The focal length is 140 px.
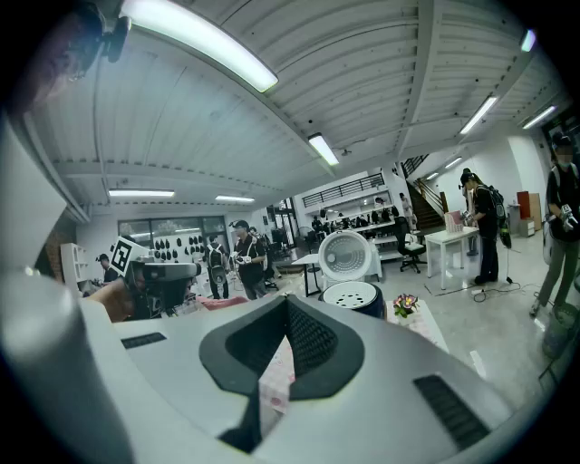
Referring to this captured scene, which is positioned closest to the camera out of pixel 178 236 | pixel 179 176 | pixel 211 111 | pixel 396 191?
pixel 211 111

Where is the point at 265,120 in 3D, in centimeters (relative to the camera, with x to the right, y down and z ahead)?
(-33.0, -150.3, 159.0)

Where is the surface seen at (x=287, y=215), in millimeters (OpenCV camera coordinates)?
(-42, -496, 4764)

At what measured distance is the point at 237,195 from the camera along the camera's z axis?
142.78 inches

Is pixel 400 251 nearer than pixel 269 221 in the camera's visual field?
Yes

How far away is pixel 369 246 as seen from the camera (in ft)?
2.02

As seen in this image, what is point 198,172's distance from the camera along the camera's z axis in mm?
2380

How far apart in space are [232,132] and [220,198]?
174.5 centimetres

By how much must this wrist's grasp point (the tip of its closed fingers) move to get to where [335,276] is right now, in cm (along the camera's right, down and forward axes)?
(25.4, 19.8, 57.3)

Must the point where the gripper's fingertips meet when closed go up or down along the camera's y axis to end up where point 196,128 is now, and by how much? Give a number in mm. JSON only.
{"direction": "up", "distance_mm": 1373}

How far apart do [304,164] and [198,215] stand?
3643mm

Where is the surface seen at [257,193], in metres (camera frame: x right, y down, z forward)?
(-0.996, -1.151, 4.246)

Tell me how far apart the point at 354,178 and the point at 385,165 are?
1.25 metres

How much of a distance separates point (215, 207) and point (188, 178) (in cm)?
236.8

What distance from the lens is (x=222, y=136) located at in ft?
5.47

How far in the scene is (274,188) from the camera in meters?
4.35

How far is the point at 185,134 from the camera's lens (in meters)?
1.36

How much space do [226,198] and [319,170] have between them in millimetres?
2659

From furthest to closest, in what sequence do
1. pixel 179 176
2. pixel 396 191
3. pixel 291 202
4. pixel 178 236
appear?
1. pixel 291 202
2. pixel 178 236
3. pixel 396 191
4. pixel 179 176

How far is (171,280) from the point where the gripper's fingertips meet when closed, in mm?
216

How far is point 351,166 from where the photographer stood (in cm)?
363.2

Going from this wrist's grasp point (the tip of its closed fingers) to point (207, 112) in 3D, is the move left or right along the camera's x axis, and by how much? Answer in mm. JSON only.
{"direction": "left", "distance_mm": 949}

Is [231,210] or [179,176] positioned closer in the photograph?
[179,176]

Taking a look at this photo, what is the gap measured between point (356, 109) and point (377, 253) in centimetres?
243.9

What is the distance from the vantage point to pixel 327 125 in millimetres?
1907

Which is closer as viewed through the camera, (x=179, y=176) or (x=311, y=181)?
(x=179, y=176)

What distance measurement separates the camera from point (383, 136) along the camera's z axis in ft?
7.44
